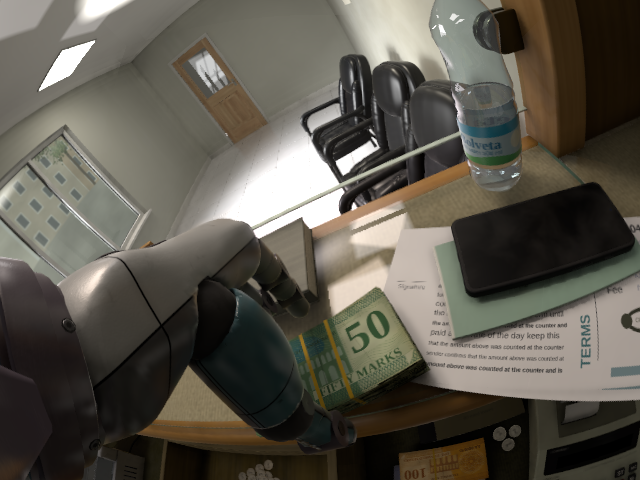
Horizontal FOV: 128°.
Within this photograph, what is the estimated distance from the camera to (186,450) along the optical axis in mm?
510

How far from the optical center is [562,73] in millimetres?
169

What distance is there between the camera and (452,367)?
0.587 ft

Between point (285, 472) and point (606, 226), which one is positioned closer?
point (606, 226)

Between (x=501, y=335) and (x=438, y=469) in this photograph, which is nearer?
(x=501, y=335)

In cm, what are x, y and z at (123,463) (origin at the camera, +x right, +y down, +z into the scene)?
(-58.6, 66.7, 52.4)

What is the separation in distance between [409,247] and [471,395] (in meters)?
0.150

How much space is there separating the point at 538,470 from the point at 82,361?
49.4cm

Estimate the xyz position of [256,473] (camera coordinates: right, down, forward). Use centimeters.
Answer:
(-13.6, 49.9, 46.0)

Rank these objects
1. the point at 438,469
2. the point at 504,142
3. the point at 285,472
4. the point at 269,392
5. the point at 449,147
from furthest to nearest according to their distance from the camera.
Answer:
1. the point at 449,147
2. the point at 285,472
3. the point at 438,469
4. the point at 504,142
5. the point at 269,392

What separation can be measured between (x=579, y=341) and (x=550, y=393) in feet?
0.140

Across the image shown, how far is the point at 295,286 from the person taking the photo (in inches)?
8.84

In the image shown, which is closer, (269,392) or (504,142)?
(269,392)

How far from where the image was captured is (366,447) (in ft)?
1.393

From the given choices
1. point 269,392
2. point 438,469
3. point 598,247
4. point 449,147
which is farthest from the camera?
point 449,147

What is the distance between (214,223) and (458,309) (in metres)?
0.183

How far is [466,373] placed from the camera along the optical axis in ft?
0.559

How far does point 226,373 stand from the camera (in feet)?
0.285

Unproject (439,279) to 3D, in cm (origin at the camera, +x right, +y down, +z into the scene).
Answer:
(10.3, 3.4, 23.1)

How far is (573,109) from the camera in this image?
19.2 cm

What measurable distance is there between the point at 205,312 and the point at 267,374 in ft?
0.104

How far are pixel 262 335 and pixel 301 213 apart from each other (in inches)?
91.64

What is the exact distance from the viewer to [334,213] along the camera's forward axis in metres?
2.180
